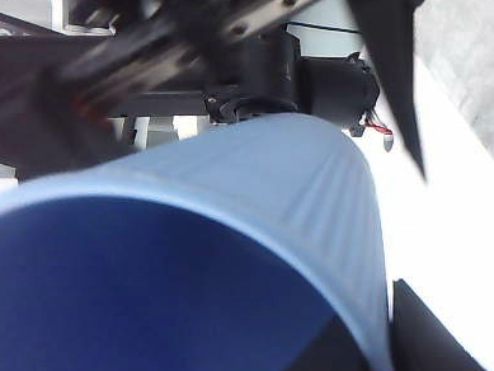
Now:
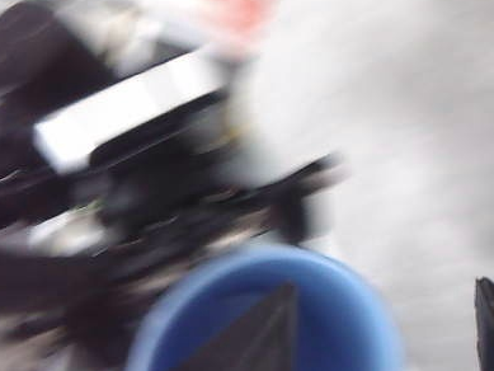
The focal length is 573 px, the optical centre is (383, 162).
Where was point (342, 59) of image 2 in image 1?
out of view
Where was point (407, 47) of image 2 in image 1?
out of view
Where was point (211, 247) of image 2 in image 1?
[240, 25]
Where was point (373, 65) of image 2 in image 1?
out of view
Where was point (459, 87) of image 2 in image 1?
out of view
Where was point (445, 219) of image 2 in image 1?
out of view
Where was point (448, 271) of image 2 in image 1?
out of view
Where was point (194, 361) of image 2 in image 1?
on the gripper
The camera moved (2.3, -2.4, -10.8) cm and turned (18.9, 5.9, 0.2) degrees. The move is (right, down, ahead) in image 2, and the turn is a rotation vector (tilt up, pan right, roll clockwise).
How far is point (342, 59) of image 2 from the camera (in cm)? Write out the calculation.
Same point in image 1: out of view, so can't triangulate
Depth ~ 63.5 cm
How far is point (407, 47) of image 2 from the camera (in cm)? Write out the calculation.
Same point in image 1: out of view, so can't triangulate
Depth ~ 52.8 cm
